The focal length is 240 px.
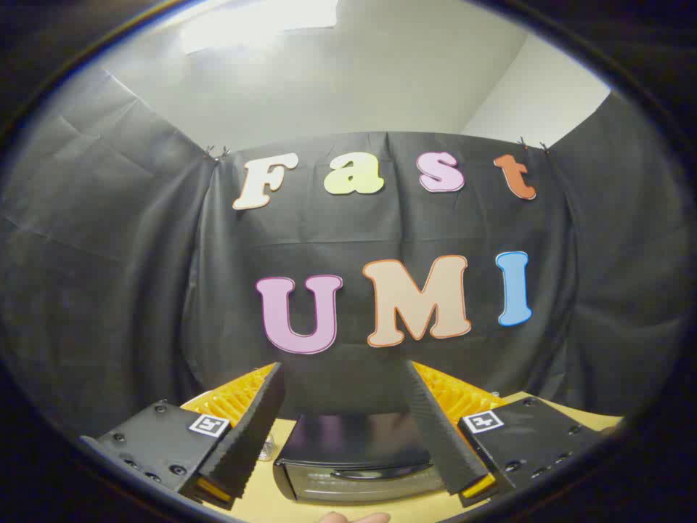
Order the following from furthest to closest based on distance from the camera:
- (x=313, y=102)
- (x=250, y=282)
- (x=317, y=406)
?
1. (x=313, y=102)
2. (x=250, y=282)
3. (x=317, y=406)

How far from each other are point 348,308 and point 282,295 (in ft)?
0.727

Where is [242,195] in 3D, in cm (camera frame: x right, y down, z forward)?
(-42.9, -31.2, 87.1)

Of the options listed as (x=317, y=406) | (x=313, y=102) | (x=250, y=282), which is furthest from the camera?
(x=313, y=102)

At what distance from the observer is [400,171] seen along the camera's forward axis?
0.819 metres

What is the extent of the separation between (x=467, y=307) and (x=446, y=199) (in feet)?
1.434

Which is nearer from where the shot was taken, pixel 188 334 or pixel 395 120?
pixel 188 334

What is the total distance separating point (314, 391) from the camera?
65.3 centimetres

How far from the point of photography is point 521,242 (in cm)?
71.7

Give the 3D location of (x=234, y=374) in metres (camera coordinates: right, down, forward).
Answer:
(-0.410, 0.462, 0.693)

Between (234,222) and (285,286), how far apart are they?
0.373m

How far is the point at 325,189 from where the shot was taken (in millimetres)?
833

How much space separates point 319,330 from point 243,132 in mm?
2051

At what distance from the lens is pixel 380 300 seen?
27.71 inches

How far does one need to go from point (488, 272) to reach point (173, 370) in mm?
1231

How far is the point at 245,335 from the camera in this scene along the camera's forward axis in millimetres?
725

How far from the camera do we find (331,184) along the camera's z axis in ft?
2.751

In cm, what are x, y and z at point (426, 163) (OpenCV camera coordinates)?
(30.4, -44.0, 82.3)

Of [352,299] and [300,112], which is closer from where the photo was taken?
[352,299]

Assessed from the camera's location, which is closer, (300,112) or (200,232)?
(200,232)

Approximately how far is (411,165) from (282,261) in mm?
632

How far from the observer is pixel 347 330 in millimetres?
694

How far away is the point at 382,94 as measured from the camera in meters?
1.583
